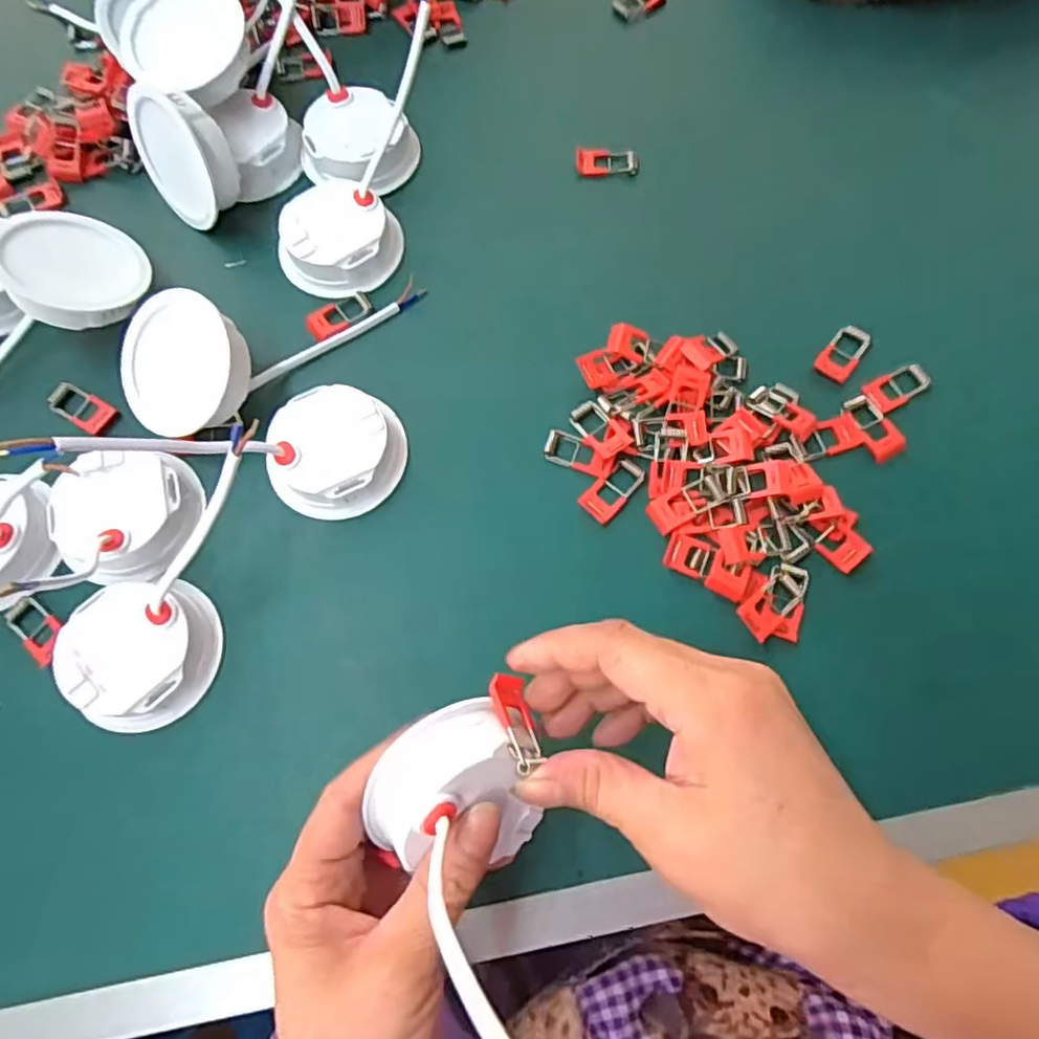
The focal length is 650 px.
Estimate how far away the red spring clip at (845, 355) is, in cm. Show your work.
Edges: (861, 329), (825, 378)
Physical span ≈ 3.4 cm
Span in the image = √((861 − 825)² + (378 − 329)²) = 61 px
Depth = focal length × physical span ÷ span in the image = 650 × 3.4 ÷ 61 = 36.2 cm
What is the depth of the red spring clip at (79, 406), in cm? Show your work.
Edges: (54, 389), (111, 427)
Physical span ≈ 3.7 cm
Span in the image = √((111 − 54)² + (427 − 389)²) = 69 px
Depth = focal length × physical span ÷ span in the image = 650 × 3.7 ÷ 69 = 34.9 cm
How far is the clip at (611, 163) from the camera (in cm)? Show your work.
Edges: (574, 162), (639, 166)
Physical span ≈ 4.1 cm
Span in the image = √((639 − 574)² + (166 − 162)²) = 65 px
Depth = focal length × physical span ÷ span in the image = 650 × 4.1 ÷ 65 = 41.0 cm
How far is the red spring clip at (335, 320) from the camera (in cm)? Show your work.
Edges: (307, 331), (370, 300)
Physical span ≈ 4.0 cm
Span in the image = √((370 − 307)² + (331 − 300)²) = 70 px
Depth = focal length × physical span ÷ span in the image = 650 × 4.0 ÷ 70 = 37.1 cm
